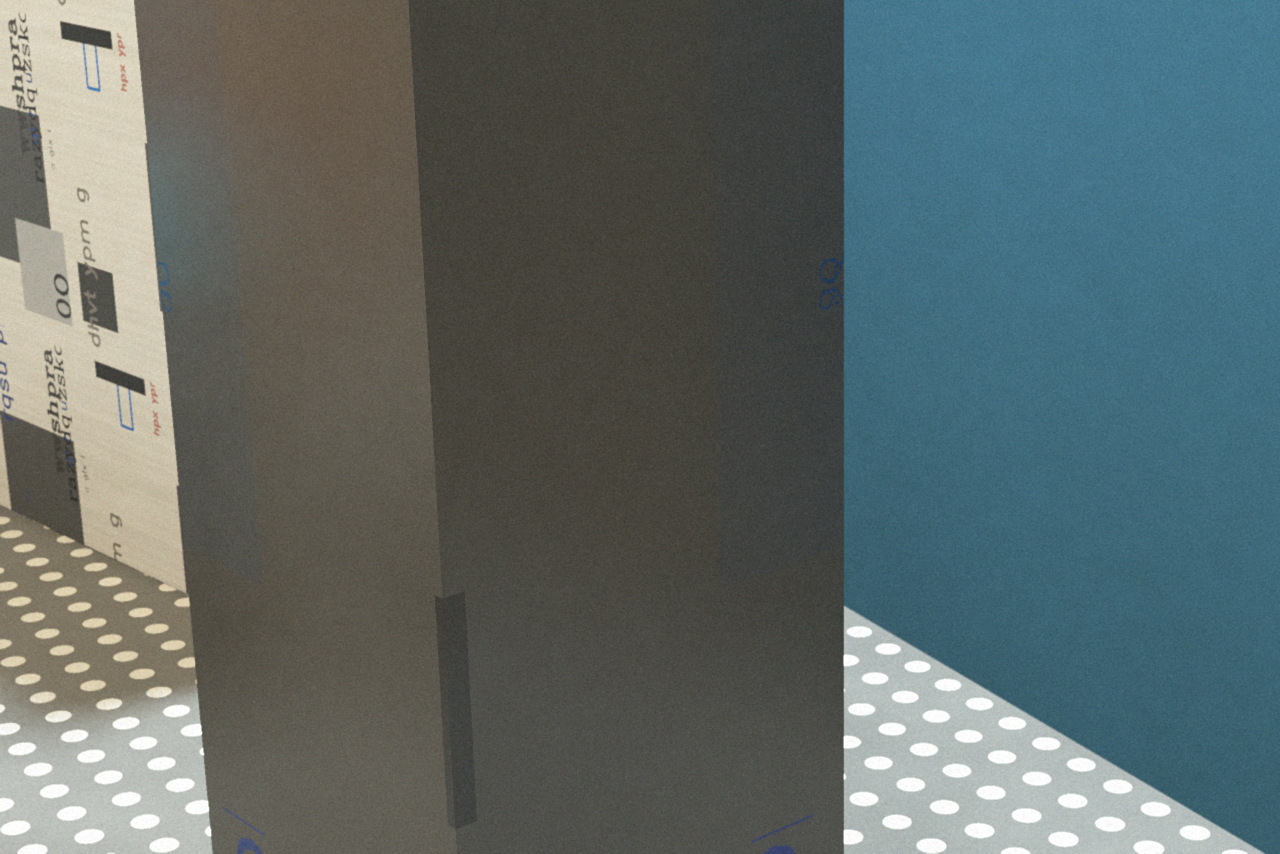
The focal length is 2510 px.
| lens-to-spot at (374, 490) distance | 33.1 cm |
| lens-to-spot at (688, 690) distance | 35.7 cm |
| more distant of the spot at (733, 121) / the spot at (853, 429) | the spot at (853, 429) |
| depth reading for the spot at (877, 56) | 76.1 cm |
